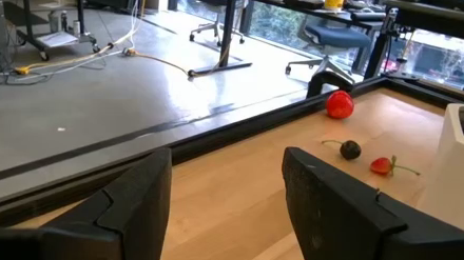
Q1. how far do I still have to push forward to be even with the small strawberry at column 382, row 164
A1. I'd say 28.5 cm.

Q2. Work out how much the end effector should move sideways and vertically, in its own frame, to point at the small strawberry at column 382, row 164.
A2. It's 22.9 cm to the right and 16.2 cm down.

